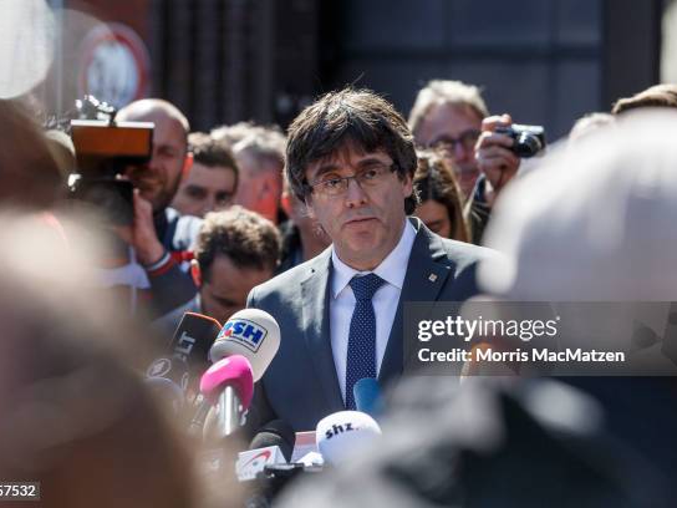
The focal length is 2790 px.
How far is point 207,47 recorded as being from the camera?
21999 mm

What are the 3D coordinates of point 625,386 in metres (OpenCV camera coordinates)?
(0.28, 0.13, 2.74)

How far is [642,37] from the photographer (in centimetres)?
1605

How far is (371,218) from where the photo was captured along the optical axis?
7.22 metres

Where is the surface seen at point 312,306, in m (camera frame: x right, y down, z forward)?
(-0.07, 0.14, 7.14)

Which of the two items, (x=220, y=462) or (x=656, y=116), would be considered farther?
(x=220, y=462)

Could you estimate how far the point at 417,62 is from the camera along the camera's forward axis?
2302 centimetres

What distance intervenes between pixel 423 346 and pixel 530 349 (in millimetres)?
3027

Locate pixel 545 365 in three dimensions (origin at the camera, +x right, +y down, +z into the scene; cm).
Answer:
(23, 12, 308)

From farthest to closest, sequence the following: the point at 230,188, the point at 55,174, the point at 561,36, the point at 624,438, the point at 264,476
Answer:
the point at 561,36
the point at 230,188
the point at 264,476
the point at 55,174
the point at 624,438

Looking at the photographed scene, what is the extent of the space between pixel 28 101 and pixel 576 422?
112 centimetres

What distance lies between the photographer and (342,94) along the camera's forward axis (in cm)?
746

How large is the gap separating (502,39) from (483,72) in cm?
33

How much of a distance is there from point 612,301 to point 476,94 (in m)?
9.32

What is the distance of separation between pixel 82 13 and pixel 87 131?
12190mm

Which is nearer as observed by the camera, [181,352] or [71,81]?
[181,352]

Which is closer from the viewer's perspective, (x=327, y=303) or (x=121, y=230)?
(x=327, y=303)

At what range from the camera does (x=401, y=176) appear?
24.2 feet

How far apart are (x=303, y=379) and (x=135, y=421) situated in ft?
12.5

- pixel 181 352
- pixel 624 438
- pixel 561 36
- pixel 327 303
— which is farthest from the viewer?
pixel 561 36

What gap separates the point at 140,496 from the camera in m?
3.01

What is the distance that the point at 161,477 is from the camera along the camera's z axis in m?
3.05

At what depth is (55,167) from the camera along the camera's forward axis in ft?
10.4
